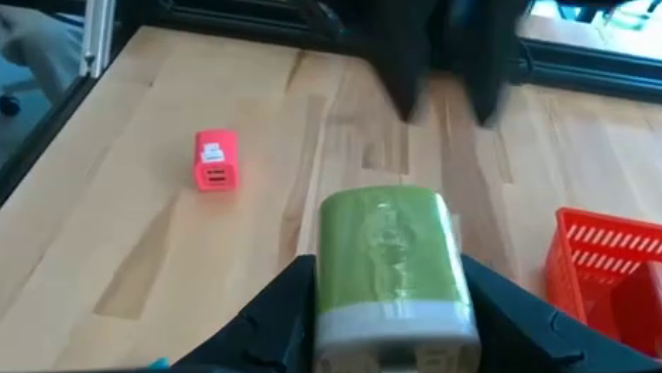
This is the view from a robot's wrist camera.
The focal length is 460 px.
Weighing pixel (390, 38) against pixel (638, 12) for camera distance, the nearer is pixel (390, 38).
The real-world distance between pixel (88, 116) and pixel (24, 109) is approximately 147 centimetres.
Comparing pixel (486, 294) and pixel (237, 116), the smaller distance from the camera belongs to pixel (486, 294).
